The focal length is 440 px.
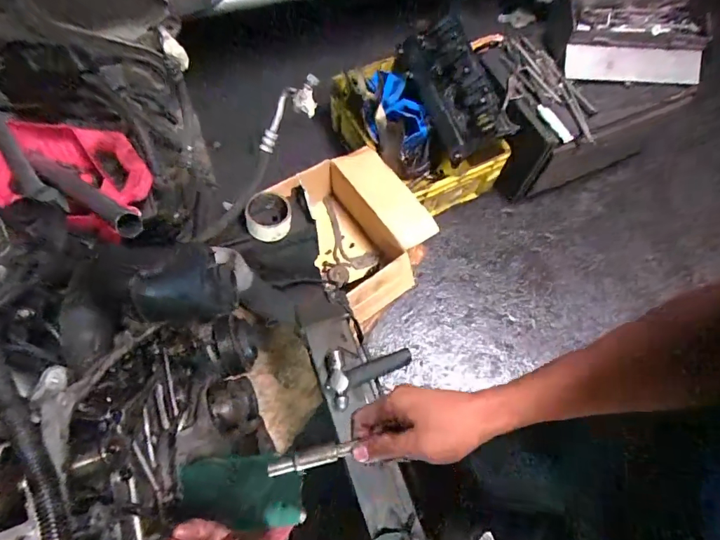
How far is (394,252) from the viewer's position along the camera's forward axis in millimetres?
1505

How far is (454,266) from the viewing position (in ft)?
4.927

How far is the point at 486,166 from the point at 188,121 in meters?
0.982

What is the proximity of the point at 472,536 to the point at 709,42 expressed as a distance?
1786 millimetres

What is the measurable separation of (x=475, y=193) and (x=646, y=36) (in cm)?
77.9

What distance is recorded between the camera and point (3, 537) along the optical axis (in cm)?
30.7

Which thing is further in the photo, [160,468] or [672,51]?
[672,51]

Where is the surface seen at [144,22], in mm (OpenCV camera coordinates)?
(-447, -513, 910)

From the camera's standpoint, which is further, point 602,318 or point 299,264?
point 602,318

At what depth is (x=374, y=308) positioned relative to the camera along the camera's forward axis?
1298mm

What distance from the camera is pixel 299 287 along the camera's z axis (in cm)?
106.7

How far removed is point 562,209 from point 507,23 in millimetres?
1327

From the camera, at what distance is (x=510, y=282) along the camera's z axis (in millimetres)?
1482

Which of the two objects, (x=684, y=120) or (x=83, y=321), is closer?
(x=83, y=321)

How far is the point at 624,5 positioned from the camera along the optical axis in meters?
1.549

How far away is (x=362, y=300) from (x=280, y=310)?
266 mm

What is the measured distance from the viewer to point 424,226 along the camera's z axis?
139.0 cm

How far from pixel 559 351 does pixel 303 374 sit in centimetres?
81.8

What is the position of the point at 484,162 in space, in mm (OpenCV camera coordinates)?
(422, -363, 1472)

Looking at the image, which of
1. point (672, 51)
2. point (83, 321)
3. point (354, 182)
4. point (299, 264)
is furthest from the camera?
point (672, 51)

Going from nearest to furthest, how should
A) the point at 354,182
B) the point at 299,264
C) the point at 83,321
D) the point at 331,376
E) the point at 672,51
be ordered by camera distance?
the point at 83,321, the point at 331,376, the point at 299,264, the point at 354,182, the point at 672,51

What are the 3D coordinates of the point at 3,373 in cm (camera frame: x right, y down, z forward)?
(-26.3, 7.6, 32.3)

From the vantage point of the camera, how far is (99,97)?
2.682 ft
